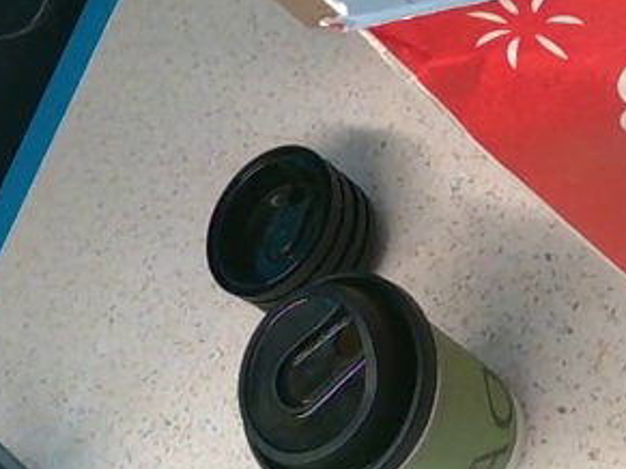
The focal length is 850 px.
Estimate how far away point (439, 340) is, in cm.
31.9
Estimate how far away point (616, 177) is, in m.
0.202
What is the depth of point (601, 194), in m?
0.211
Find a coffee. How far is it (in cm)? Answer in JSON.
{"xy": [375, 394], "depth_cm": 29.3}
